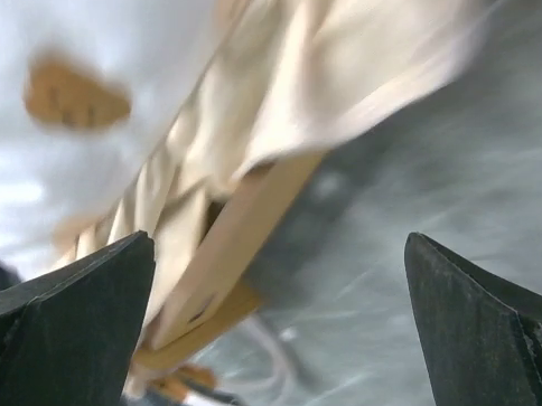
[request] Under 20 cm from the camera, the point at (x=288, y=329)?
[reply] no
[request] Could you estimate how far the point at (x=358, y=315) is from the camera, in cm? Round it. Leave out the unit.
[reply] 28
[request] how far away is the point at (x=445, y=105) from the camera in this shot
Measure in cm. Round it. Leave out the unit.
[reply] 24
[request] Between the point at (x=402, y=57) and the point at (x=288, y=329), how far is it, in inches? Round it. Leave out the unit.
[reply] 8
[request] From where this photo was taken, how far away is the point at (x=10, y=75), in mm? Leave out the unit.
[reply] 171
